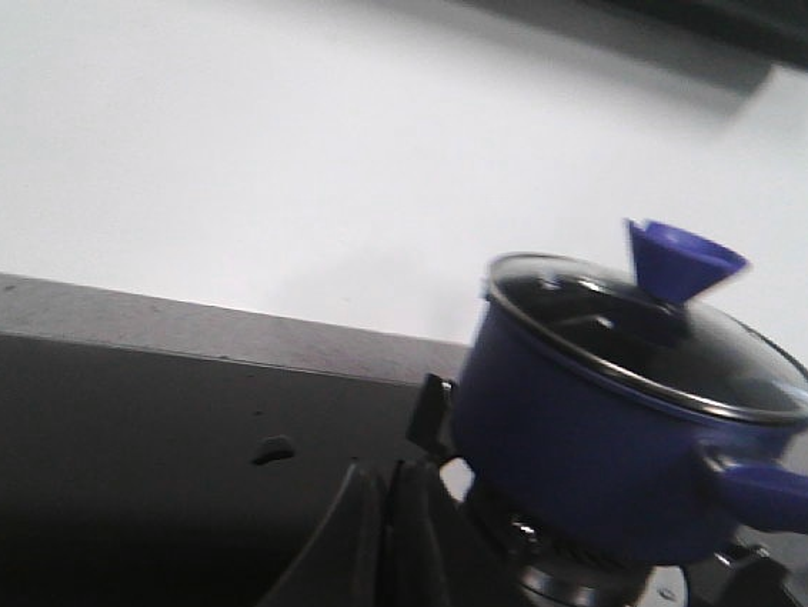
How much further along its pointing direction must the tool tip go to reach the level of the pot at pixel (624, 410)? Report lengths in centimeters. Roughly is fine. Around 15 cm forward.
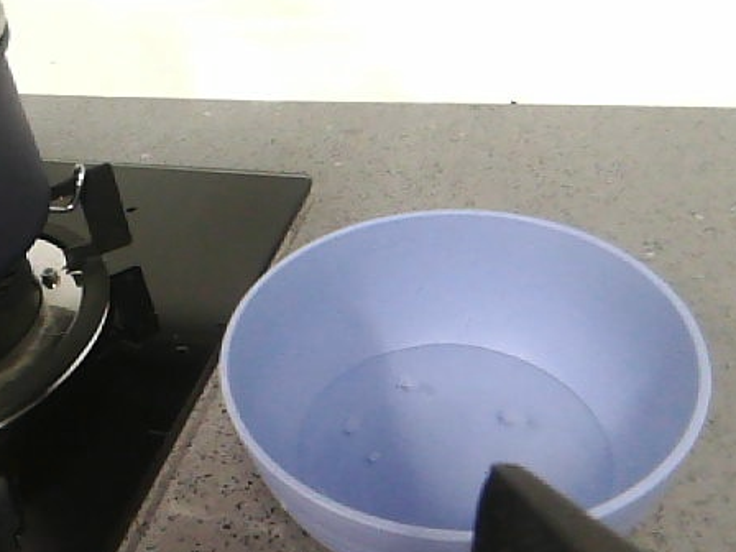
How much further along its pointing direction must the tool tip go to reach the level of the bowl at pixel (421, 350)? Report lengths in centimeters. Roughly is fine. Around 21 cm forward.
